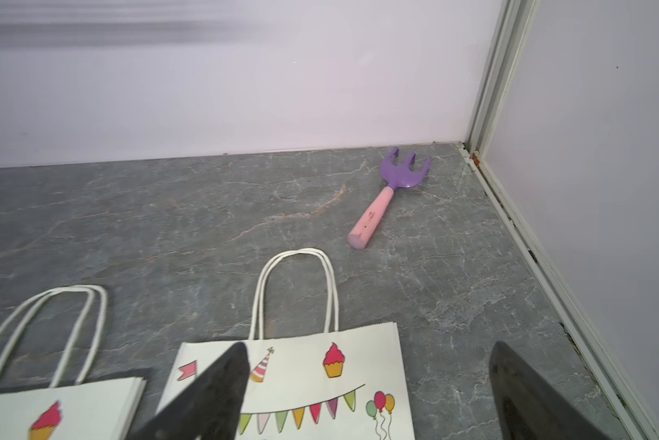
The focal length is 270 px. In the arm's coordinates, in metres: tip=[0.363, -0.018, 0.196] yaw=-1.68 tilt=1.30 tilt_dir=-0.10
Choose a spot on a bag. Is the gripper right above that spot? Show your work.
Bag: pixel (325, 401)
Where the gripper would land: below the picture
Offset right in the picture ≈ -0.038 m
Offset up in the picture ≈ 0.032 m
Picture right, in the arm's axes = (cos(yaw), sin(yaw)) = (cos(-1.68), sin(-1.68)) = (-0.109, -0.994)
Picture up, in the arm's axes = (-sin(yaw), cos(yaw)) = (0.994, -0.109)
Move = offset right × picture right + offset up × picture up = -0.038 × (-0.109, -0.994) + 0.032 × (0.994, -0.109) = (0.036, 0.034) m
Target = tip + move = (0.363, -0.018) + (0.036, 0.034) = (0.399, 0.016) m
Distance to move = √(0.036² + 0.034²) = 0.050 m
Lined up (within 0.02 m)? 0.050 ≥ 0.02, so no
